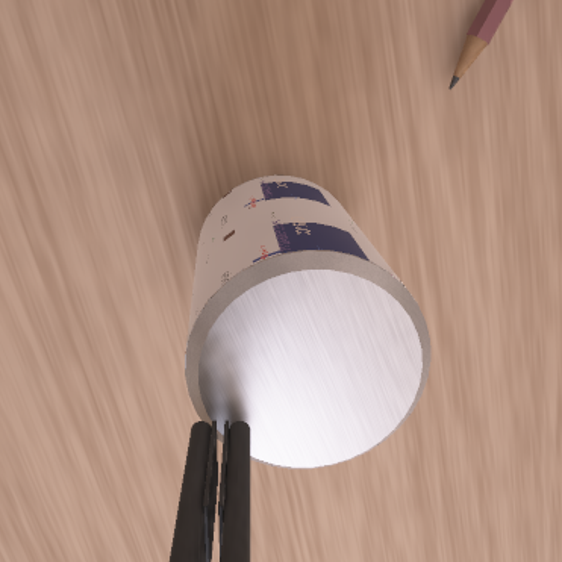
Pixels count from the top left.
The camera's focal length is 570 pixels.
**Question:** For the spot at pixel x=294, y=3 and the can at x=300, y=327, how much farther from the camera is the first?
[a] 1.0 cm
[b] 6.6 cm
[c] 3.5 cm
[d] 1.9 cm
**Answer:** [b]

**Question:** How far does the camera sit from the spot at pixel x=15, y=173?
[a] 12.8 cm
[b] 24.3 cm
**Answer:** [b]

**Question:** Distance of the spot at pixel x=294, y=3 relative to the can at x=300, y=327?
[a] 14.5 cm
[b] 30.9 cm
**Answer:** [a]

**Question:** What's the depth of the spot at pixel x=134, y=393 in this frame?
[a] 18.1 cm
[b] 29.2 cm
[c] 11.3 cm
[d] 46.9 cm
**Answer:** [b]

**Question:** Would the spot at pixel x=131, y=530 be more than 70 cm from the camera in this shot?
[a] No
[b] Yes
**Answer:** [a]

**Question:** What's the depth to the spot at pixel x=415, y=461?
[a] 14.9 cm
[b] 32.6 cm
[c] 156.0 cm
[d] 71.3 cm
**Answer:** [b]

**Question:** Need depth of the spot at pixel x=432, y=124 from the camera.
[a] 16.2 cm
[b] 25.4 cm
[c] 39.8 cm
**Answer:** [b]

